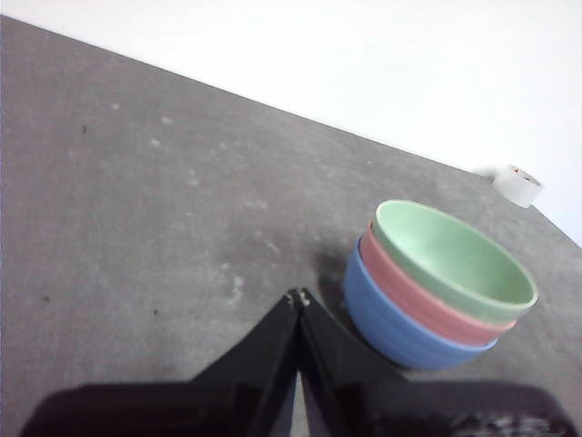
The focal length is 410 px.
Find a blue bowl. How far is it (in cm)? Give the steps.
Position in the image: (398, 337)
Edges: (345, 278), (461, 363)
Apparent size = √((461 - 345)² + (363 - 278)²) = 144 px
Actual size ≈ 11.9 cm
Depth = focal length × actual size / apparent size = 410 × 11.9 / 144 = 33.9 cm
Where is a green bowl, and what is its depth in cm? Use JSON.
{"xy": [459, 264], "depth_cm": 43.0}
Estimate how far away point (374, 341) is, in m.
0.357
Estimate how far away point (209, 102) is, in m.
0.709
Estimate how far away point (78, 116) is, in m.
0.494
